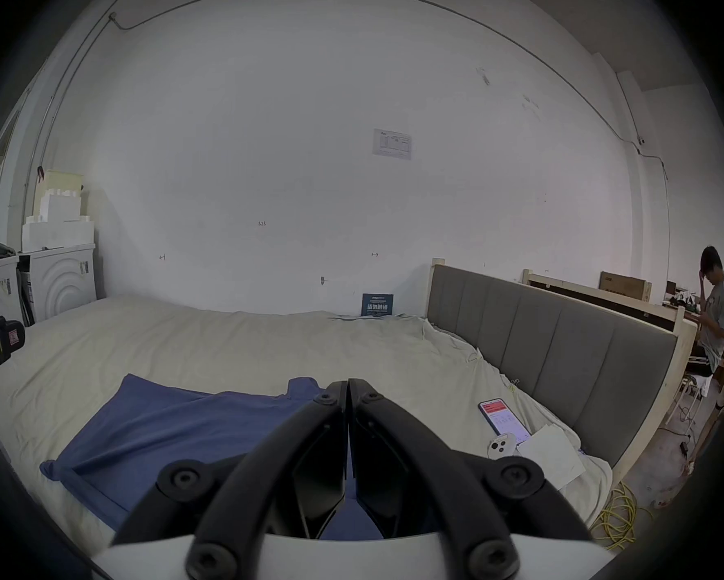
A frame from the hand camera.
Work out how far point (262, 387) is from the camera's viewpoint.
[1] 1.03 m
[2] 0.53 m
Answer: [2] 0.53 m
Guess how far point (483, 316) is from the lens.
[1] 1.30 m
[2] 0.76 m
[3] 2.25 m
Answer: [2] 0.76 m
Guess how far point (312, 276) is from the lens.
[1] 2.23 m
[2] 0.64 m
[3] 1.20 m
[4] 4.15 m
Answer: [3] 1.20 m
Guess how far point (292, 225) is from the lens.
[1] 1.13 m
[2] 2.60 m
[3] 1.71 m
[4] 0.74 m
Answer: [1] 1.13 m
